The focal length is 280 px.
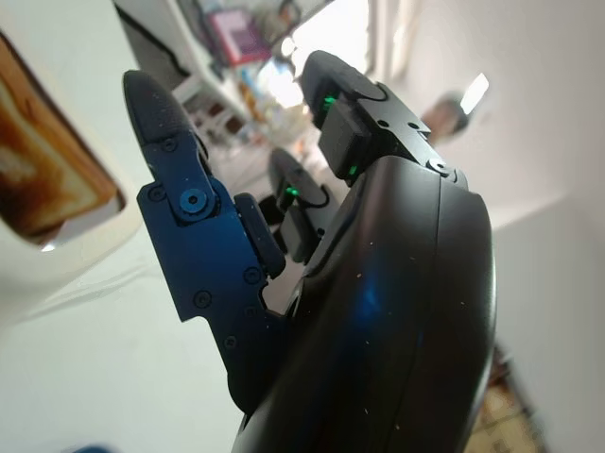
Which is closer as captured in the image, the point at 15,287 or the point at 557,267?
the point at 15,287

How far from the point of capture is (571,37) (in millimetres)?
1864

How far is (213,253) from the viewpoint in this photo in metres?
0.072

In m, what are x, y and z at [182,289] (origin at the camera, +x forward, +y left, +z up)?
(0.070, 0.027, -0.017)

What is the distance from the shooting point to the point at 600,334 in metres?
2.170

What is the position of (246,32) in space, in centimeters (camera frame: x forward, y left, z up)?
(157.8, 25.6, 105.6)

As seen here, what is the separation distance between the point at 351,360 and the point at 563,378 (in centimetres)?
343.7

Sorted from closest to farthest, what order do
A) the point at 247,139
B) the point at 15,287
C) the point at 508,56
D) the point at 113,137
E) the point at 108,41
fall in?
the point at 15,287, the point at 113,137, the point at 108,41, the point at 508,56, the point at 247,139

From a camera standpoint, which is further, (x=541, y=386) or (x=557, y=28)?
(x=541, y=386)

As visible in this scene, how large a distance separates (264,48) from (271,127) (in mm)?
474

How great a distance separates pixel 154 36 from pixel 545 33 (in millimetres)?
3086

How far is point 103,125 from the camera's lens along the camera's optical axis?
0.488 meters

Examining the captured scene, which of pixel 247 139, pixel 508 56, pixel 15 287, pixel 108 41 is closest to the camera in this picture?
pixel 15 287

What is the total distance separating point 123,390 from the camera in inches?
11.74

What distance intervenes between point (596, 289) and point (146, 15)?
4264mm

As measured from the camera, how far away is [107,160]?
0.685 feet

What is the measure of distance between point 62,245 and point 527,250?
334.0 cm

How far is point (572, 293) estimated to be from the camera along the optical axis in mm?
2300

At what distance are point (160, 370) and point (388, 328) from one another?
0.382m

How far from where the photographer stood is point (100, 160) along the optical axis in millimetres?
201

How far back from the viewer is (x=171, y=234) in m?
0.073

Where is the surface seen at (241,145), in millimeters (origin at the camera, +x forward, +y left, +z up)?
(3027, 540, 810)

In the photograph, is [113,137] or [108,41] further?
[108,41]
